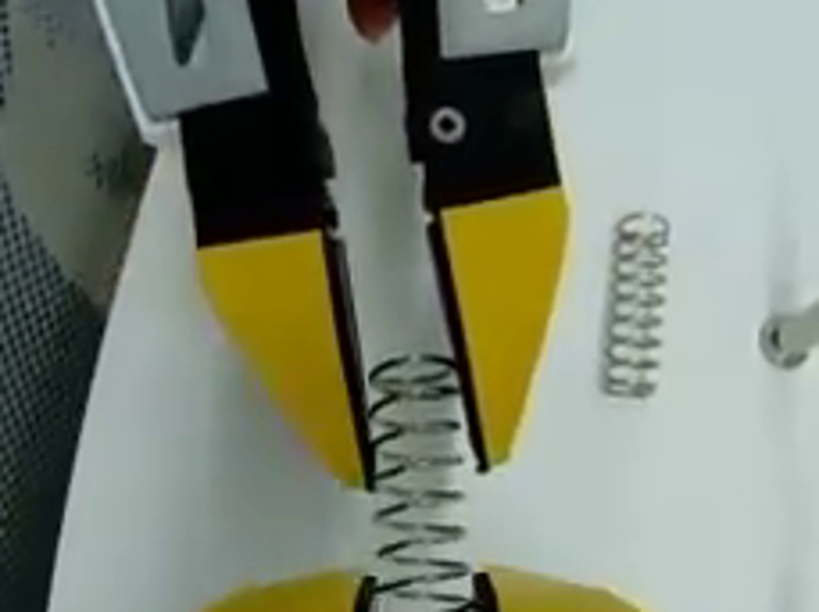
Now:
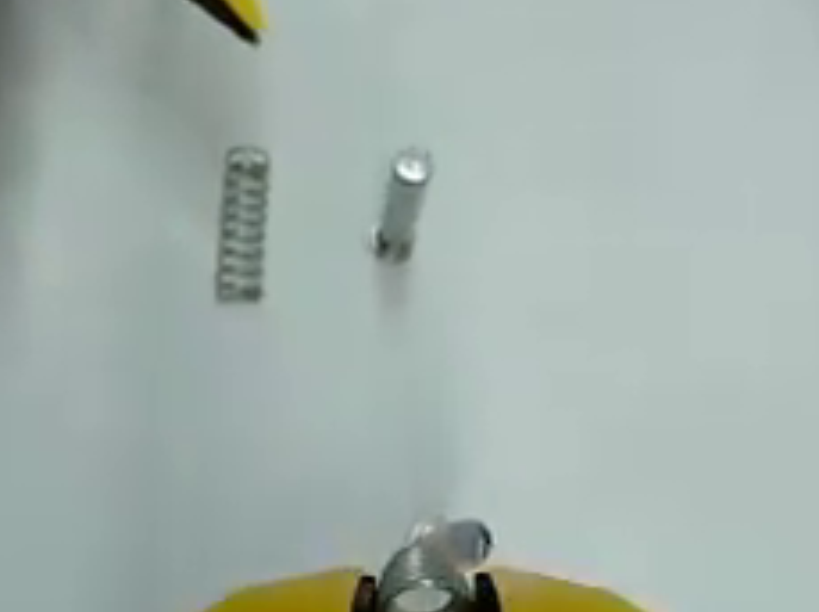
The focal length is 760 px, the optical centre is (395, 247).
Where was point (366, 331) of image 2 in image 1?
[752, 444]
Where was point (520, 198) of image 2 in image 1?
out of view
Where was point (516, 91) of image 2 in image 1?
out of view
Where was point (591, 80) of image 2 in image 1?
out of view
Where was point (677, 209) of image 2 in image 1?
out of view
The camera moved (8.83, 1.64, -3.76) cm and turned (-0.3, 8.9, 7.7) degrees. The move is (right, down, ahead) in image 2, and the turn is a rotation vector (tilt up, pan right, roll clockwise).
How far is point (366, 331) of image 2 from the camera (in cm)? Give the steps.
In image 1: (752, 444)
Lens distortion: too large to triangulate
Depth by eye ≈ 25.0 cm
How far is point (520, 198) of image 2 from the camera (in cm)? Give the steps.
In image 1: out of view, so can't triangulate
Depth by eye ≈ 27.6 cm
